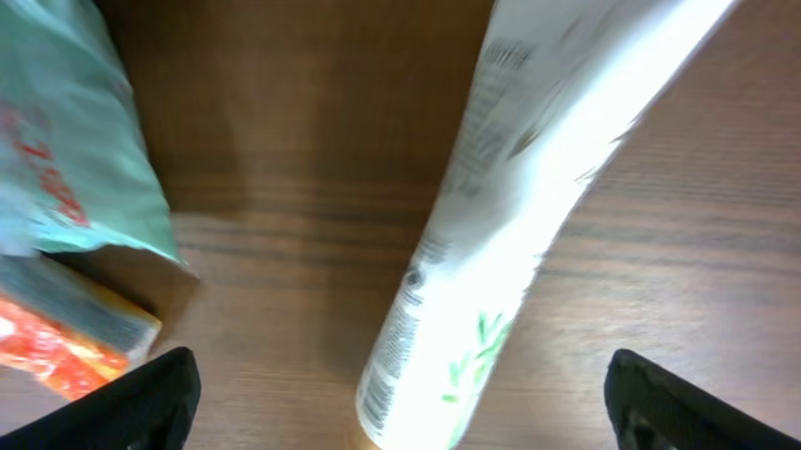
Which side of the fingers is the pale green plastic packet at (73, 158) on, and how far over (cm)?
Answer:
10.1 cm left
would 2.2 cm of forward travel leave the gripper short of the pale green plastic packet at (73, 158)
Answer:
yes
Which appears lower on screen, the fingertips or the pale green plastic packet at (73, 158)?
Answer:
the fingertips
